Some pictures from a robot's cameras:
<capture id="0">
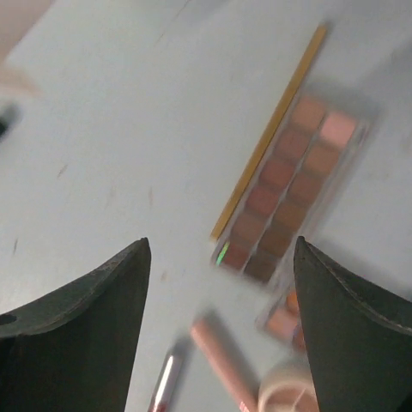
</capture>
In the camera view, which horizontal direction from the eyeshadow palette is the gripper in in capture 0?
left
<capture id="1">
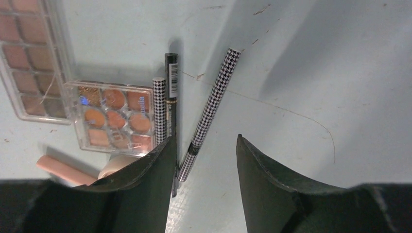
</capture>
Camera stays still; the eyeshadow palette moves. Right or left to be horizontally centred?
right
